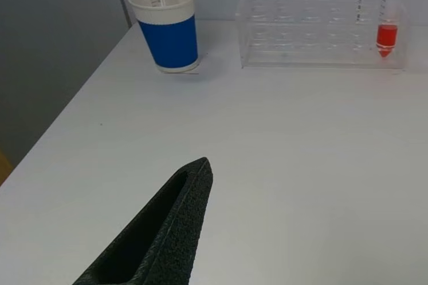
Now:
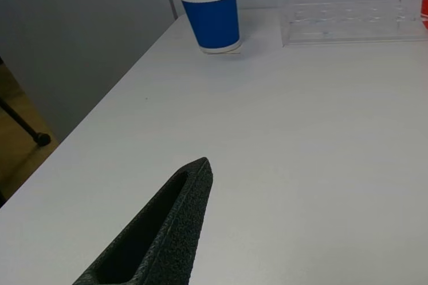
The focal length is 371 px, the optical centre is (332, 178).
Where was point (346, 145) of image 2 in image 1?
[302, 182]
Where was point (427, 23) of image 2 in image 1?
[382, 53]
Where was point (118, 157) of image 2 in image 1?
[73, 191]
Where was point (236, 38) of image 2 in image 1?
[195, 58]
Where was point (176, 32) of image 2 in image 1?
[131, 46]
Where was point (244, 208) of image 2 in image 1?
[203, 249]
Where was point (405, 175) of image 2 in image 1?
[355, 215]
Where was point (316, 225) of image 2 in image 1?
[272, 267]
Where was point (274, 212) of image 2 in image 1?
[232, 253]
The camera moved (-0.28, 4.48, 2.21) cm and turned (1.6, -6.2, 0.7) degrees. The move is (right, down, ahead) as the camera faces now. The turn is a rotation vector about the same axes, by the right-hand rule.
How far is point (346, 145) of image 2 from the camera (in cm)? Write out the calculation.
Same point in image 1: (302, 182)
Lens distortion: small
Corrected for the turn = (302, 182) rotated by (-1.6, 6.2, -0.7) degrees = (342, 192)
Disparity in y = 192 - 145 = 47 px
Pixels from centre = 192 - 178 = 14 px
Depth = (focal length * move down - pixels from centre * move ahead) / disparity = (371 * 4.48 - 14 * 2.21) / 47 = (1662.08 - 30.94) / 47 = 1631.14 / 47 = 34.7 cm
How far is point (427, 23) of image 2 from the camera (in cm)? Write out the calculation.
Same point in image 1: (382, 53)
Lens distortion: small
Corrected for the turn = (382, 53) rotated by (-1.6, 6.2, -0.7) degrees = (421, 61)
Disparity in y = 61 - 23 = 38 px
Pixels from centre = 61 - 178 = -117 px
Depth = (focal length * move down - pixels from centre * move ahead) / disparity = (371 * 4.48 - (-117) * 2.21) / 38 = (1662.08 - (-258.57)) / 38 = 1920.65 / 38 = 50.5 cm
